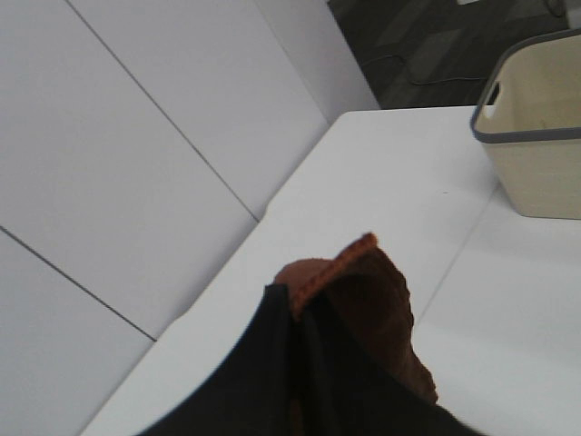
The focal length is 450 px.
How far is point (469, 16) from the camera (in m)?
2.568
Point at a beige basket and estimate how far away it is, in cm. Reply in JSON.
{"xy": [537, 132], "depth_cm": 63.5}
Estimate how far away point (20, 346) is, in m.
0.853
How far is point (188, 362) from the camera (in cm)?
92.7
